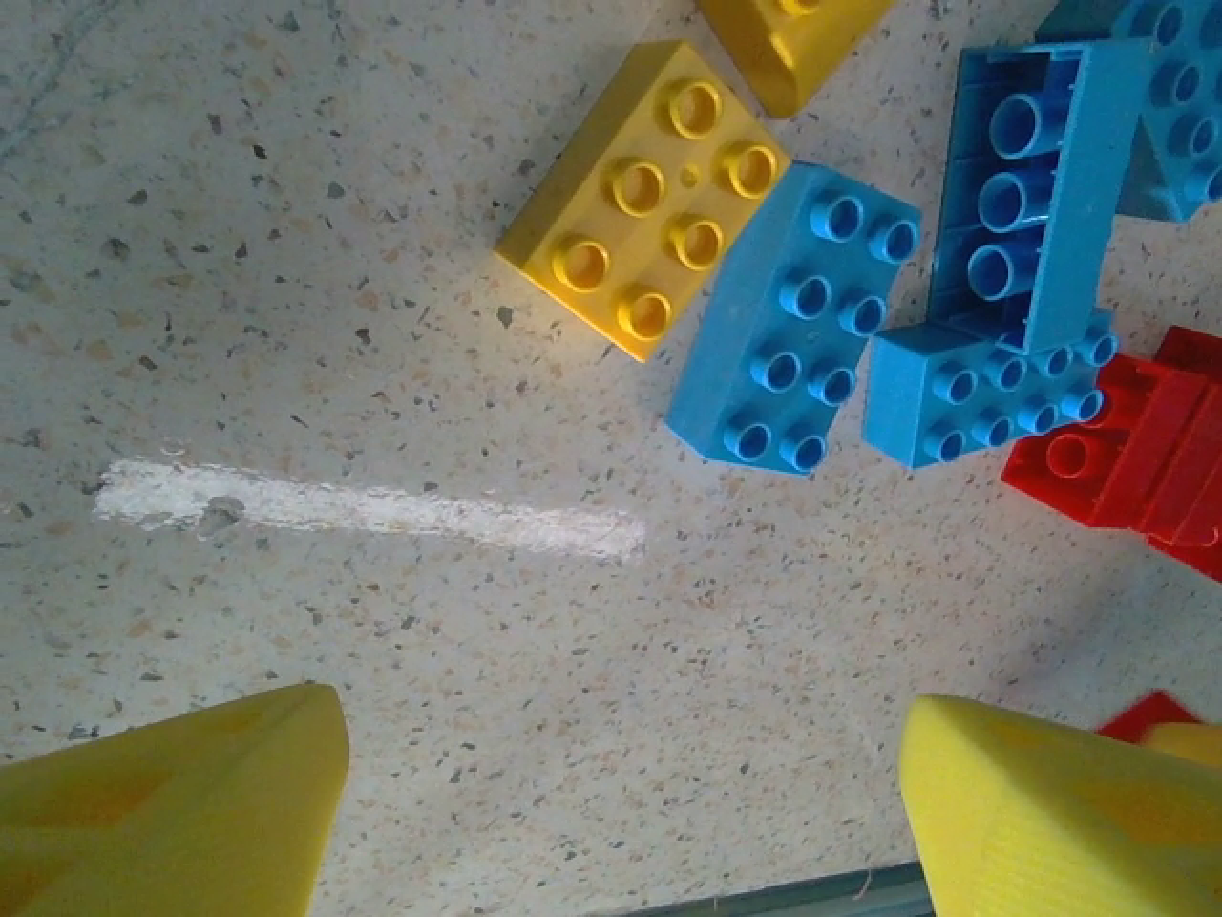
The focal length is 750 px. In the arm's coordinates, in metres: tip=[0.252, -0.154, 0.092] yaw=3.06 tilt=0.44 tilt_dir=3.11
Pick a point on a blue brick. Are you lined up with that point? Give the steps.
Blue brick: at (795, 316)
Spot straight below the gripper: (462, 466)
Gap right in the image ≈ 0.066 m
Gap up in the image ≈ 0.031 m
Image right, in the arm's axes = (cos(yaw), sin(yaw)) = (cos(3.06), sin(3.06)) = (-0.997, 0.082)
Image up, in the arm's axes = (-sin(yaw), cos(yaw)) = (-0.082, -0.997)
Move = gap right × image right + gap up × image up = 0.066 × (-0.997, 0.082) + 0.031 × (-0.082, -0.997) = (-0.068, -0.025) m
Goal = tip + move = (0.252, -0.154) + (-0.068, -0.025) = (0.184, -0.179) m
Distance to move = √((-0.068)² + (-0.025)²) = 0.072 m
Lined up (within 0.02 m)? 0.072 ≥ 0.02, so no
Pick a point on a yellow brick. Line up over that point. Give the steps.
Yellow brick: at (650, 201)
Spot straight below the gripper: (462, 466)
Gap right in the image ≈ 0.033 m
Gap up in the image ≈ 0.055 m
Image right, in the arm's axes = (cos(yaw), sin(yaw)) = (cos(3.06), sin(3.06)) = (-0.997, 0.082)
Image up, in the arm's axes = (-sin(yaw), cos(yaw)) = (-0.082, -0.997)
Move = gap right × image right + gap up × image up = 0.033 × (-0.997, 0.082) + 0.055 × (-0.082, -0.997) = (-0.037, -0.052) m
Goal = tip + move = (0.252, -0.154) + (-0.037, -0.052) = (0.215, -0.206) m
Distance to move = √((-0.037)² + (-0.052)²) = 0.064 m
Lined up to begin with (within 0.02 m)? 0.064 ≥ 0.02, so no
